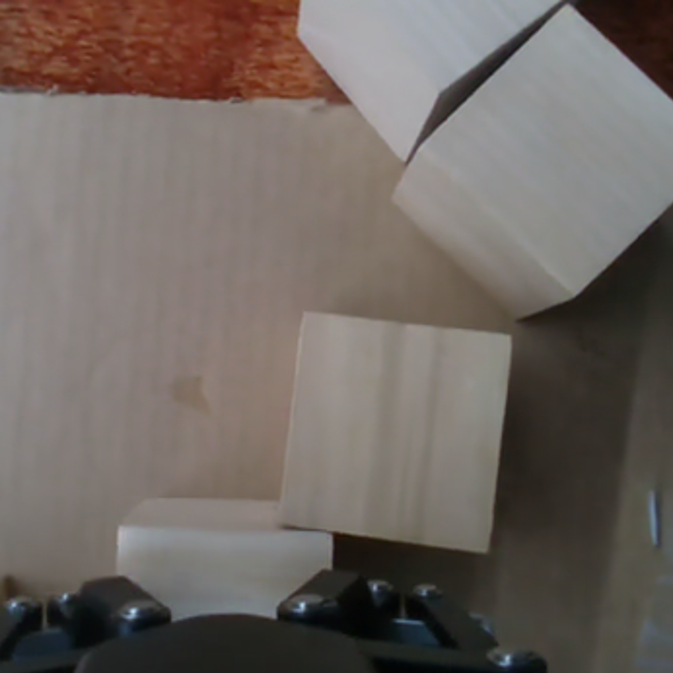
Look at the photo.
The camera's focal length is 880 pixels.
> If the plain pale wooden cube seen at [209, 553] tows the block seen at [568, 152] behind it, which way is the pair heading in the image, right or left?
Left
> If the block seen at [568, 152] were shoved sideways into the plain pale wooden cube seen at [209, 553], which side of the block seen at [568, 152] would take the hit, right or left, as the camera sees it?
Left
